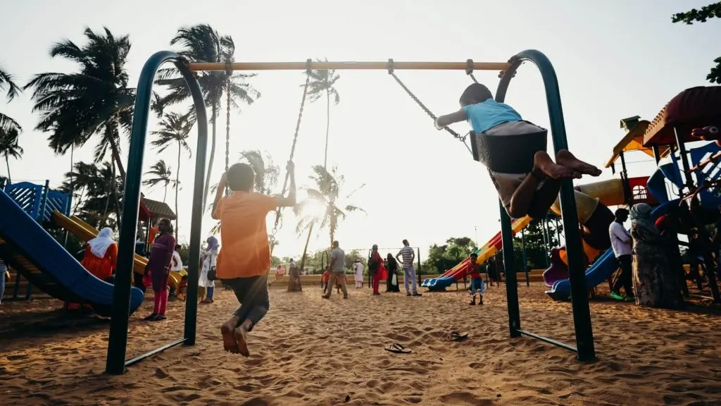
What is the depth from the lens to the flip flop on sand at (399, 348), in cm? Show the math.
Edges: (385, 346), (411, 351)
True span parallel to the image plane ≈ 30.3 cm
Span in the image = √((411 − 385)² + (351 − 346)²) = 26 px
Focal length ≈ 340 px
Distance from the camera = focal length × true span / span in the image = 340 × 30.3 / 26 = 396.2 cm
